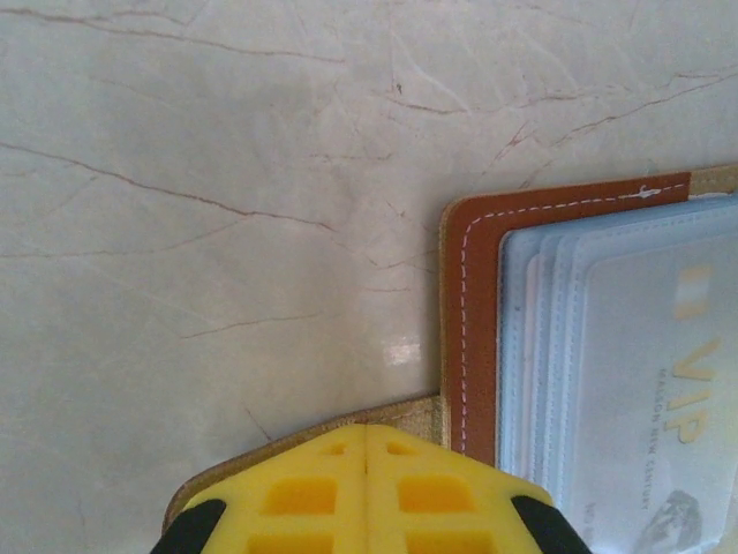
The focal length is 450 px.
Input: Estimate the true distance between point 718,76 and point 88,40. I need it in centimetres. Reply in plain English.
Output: A straight line from point 718,76 to point 88,40 would be 11.8 cm long.
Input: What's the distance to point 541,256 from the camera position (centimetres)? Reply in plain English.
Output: Relative to the camera, point 541,256 sits at a depth of 9.0 cm.
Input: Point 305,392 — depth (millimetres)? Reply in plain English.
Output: The range from the camera to point 305,392 is 88 mm.
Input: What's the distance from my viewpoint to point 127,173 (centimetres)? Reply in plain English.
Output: From the lens, point 127,173 is about 6.8 cm away.
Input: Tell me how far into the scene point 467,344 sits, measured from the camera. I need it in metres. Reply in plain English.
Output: Point 467,344 has a depth from the camera of 0.092 m.
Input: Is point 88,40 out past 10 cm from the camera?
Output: No
